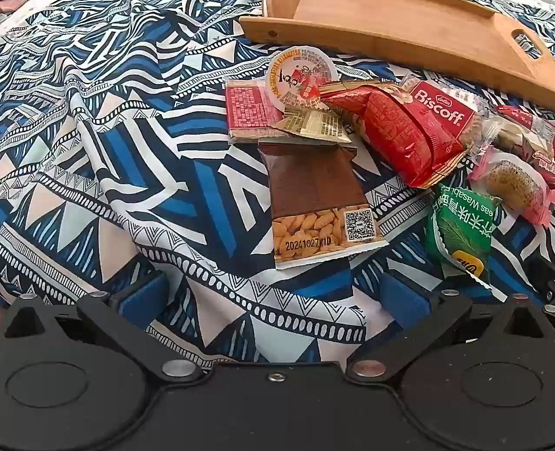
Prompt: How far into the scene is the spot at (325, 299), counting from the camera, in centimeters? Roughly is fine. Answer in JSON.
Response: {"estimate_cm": 14}

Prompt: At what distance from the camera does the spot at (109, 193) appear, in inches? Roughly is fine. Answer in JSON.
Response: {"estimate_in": 6}

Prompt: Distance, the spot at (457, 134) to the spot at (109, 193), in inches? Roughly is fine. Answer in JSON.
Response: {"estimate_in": 8}

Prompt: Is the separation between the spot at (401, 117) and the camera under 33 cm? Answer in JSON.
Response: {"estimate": true}

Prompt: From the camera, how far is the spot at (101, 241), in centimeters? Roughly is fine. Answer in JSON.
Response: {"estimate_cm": 15}

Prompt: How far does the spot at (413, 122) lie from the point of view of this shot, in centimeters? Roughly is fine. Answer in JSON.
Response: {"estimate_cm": 16}

